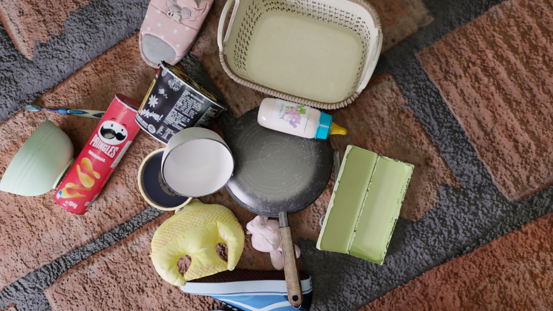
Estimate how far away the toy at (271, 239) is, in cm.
72.0
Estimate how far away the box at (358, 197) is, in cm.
68.9
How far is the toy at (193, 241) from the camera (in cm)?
71.5
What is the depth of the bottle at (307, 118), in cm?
64.3
